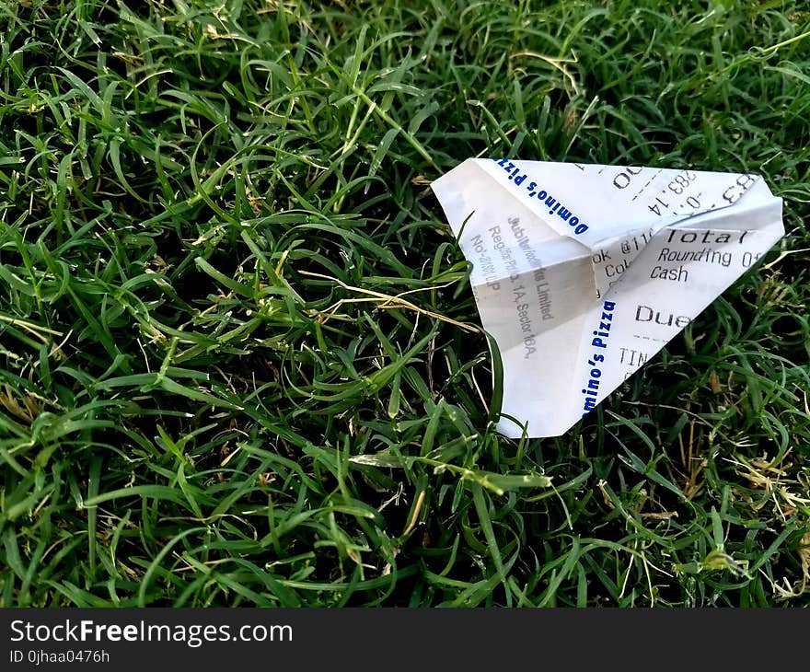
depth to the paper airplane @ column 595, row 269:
214mm.
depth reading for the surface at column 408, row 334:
217mm.
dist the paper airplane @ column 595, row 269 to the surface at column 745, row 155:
57mm.
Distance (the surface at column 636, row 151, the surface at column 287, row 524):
121mm.
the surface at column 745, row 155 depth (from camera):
243mm.
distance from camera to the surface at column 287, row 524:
190mm.
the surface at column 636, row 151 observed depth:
244mm.
